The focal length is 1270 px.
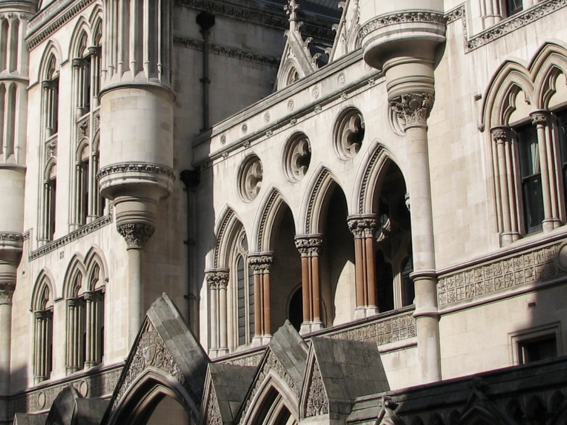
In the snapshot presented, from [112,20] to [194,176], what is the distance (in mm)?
4688

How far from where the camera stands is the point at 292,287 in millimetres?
30818

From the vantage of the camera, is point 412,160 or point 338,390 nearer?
point 338,390

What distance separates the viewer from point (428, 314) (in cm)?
2273

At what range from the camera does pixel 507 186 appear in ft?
72.1

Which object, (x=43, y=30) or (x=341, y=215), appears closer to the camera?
(x=341, y=215)

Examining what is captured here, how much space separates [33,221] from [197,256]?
8.21m

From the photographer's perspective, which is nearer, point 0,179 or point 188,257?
point 188,257

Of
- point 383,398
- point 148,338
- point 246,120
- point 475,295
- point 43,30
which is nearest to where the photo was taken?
point 383,398

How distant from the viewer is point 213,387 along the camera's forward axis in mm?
23209

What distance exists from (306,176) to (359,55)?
3.12 metres

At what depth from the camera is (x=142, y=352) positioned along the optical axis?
26.1 m

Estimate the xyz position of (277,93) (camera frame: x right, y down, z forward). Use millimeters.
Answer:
(-133, -2790, 29722)

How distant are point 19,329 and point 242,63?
35.0ft

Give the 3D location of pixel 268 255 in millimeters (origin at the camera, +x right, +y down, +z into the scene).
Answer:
(-353, 988, 29617)

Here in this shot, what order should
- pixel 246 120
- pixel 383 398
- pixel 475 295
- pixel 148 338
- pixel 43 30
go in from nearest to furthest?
pixel 383 398 → pixel 475 295 → pixel 148 338 → pixel 246 120 → pixel 43 30

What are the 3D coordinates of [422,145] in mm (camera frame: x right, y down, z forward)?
(2607, -1248, 23759)

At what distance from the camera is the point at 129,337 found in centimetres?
3117

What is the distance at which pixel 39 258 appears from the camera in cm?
3744

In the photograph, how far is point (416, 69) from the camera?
932 inches

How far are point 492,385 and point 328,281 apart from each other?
12940 millimetres

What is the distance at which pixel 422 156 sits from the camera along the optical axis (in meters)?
23.7

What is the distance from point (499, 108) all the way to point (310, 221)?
687cm
